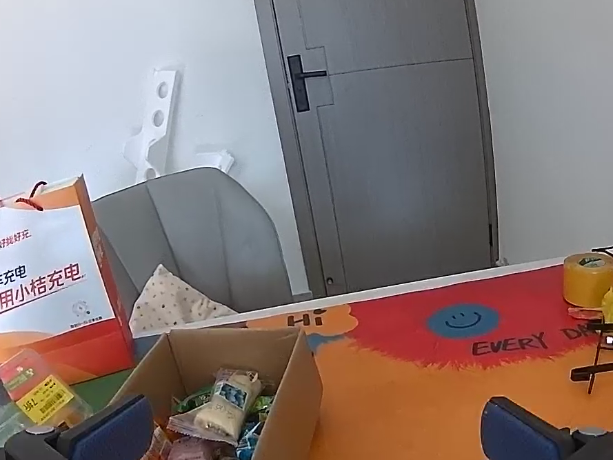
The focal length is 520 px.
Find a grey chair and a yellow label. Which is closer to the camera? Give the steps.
Grey chair: at (196, 241), depth ≈ 117.2 cm
Yellow label: at (41, 393), depth ≈ 50.9 cm
Compare the depths: 50.9 < 117.2
Answer: yellow label
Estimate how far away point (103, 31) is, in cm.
183.2
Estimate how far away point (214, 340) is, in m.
0.52
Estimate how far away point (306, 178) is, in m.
2.11
